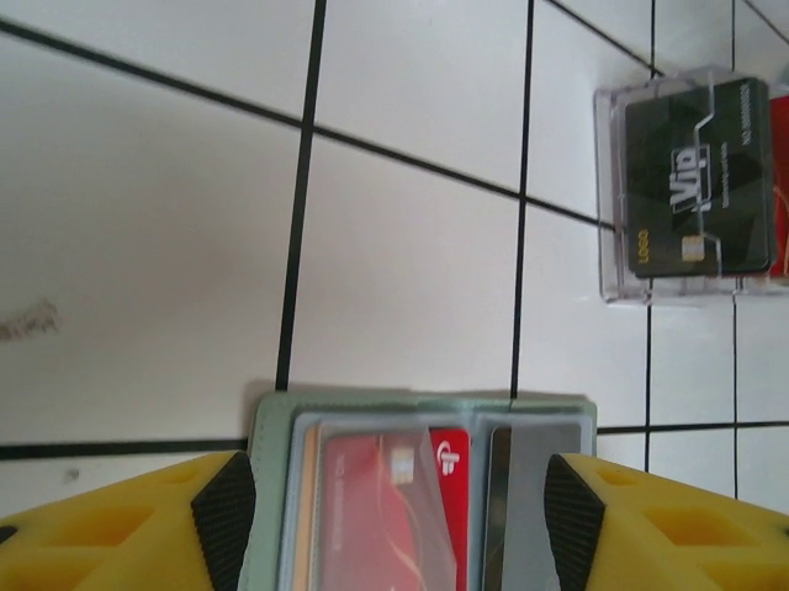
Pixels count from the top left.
Input: Work out how far left or right the red card at (450, 442) is from the claw. Roughly is fine.
Output: right: 18 millimeters
Input: If we only count the gripper's forward direction, how far is the red card at (450, 442) from the fingertips? Roughly is fine.
Output: around 60 millimeters
